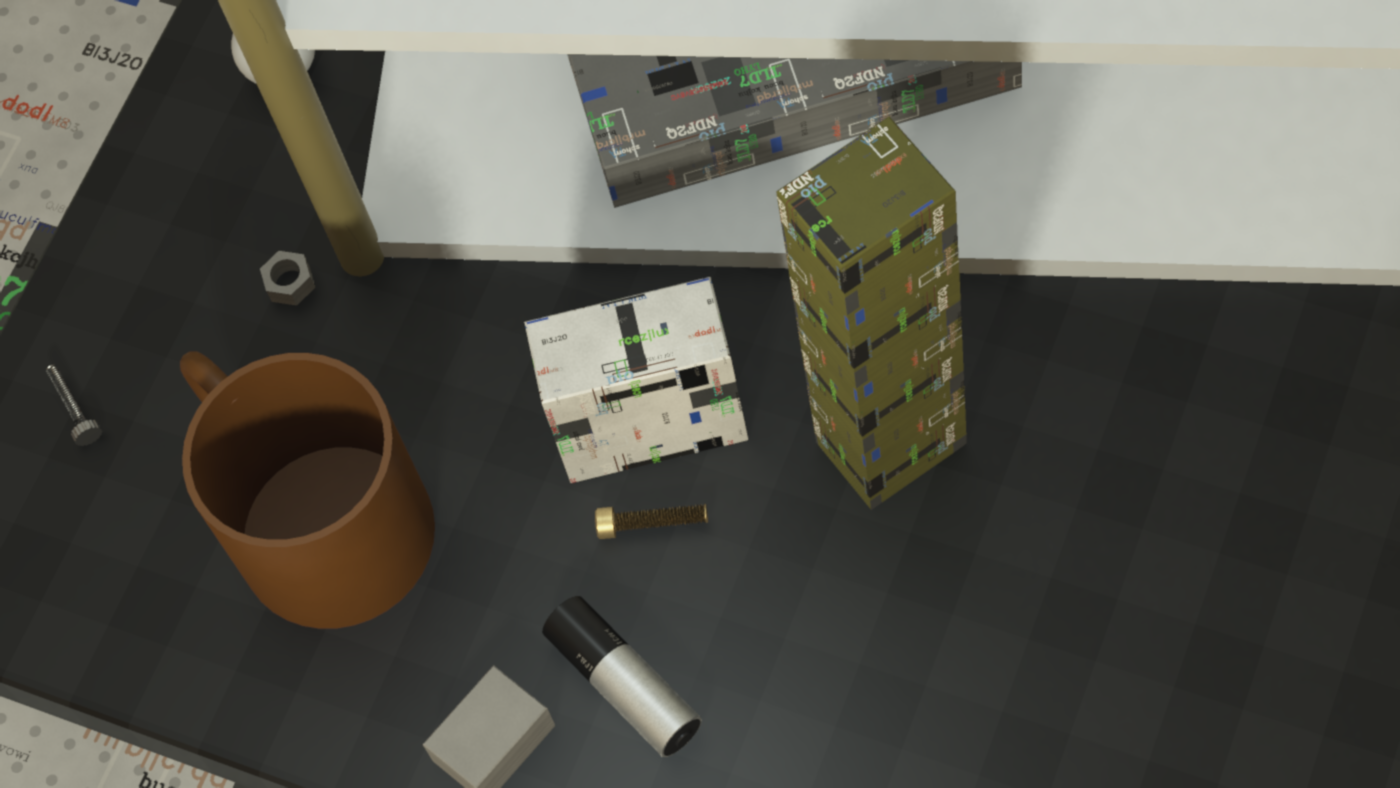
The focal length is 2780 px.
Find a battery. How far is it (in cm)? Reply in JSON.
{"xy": [621, 676], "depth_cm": 106.2}
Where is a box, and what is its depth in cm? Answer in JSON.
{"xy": [878, 309], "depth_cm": 96.3}
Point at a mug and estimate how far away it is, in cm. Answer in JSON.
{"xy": [301, 479], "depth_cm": 113.1}
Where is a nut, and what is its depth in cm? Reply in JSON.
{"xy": [281, 267], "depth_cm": 117.4}
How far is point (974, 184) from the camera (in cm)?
114.7
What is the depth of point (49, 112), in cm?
199.7
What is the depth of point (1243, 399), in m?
1.107
